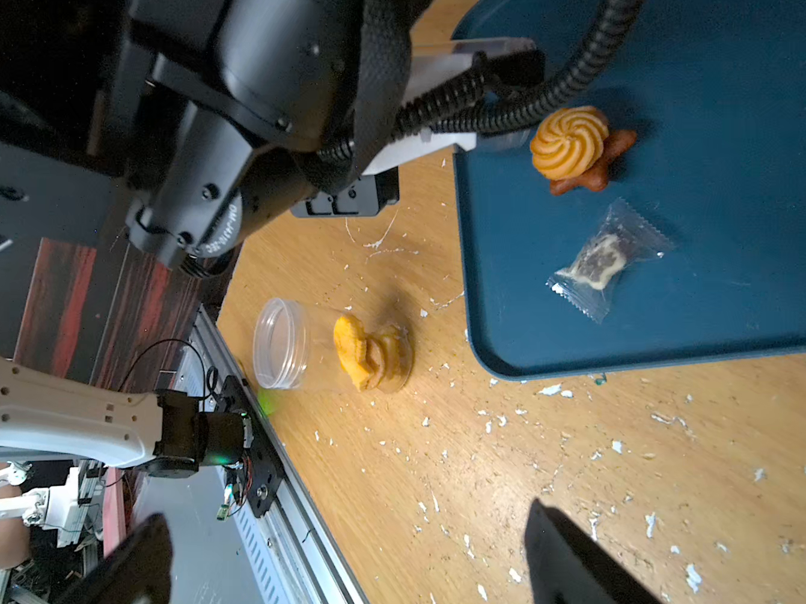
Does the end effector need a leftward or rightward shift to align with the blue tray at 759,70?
right

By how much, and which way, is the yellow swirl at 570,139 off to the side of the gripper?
right by 12.6 centimeters

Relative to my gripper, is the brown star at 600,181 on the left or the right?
right

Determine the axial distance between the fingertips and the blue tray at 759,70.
17.4 centimeters

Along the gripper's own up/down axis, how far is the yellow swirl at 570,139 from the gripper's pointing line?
up by 6.3 centimeters

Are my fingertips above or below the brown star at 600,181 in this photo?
below

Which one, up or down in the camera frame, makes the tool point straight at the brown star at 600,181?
up

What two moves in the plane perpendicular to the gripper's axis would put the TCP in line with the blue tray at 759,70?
right by 21.2 centimeters / up by 9.5 centimeters

